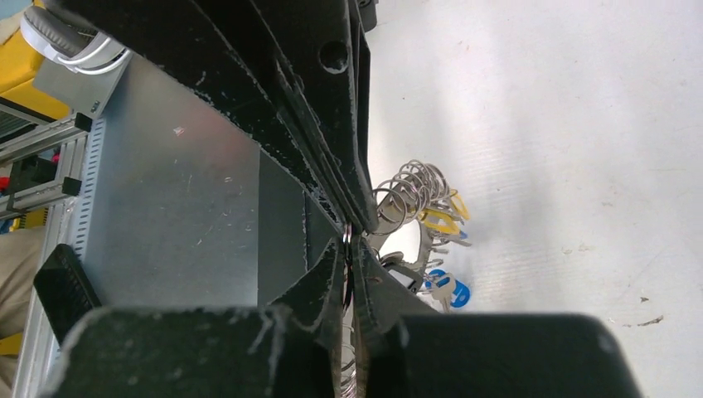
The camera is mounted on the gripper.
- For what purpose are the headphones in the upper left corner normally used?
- They are normally used for listening to audio privately.
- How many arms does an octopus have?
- An octopus has eight arms.
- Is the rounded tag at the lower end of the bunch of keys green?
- No, that tag is blue rather than green.
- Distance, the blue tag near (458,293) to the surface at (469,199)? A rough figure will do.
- 90 millimetres
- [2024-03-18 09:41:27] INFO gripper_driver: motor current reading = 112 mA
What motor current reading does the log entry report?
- 112 mA
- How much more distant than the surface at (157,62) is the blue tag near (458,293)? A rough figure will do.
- 236 millimetres
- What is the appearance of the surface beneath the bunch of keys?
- The keys are above a pale, whitish surface with some small marks and specks on it.
